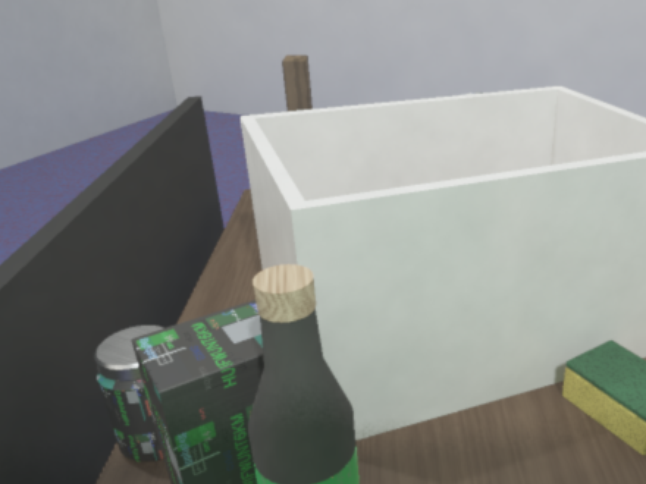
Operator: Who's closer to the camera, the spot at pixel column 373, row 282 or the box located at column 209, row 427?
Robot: box located at column 209, row 427
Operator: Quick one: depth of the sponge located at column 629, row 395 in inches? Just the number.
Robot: 19.3
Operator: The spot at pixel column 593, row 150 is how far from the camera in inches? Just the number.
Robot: 26.4
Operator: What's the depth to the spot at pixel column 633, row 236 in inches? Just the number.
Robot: 20.6
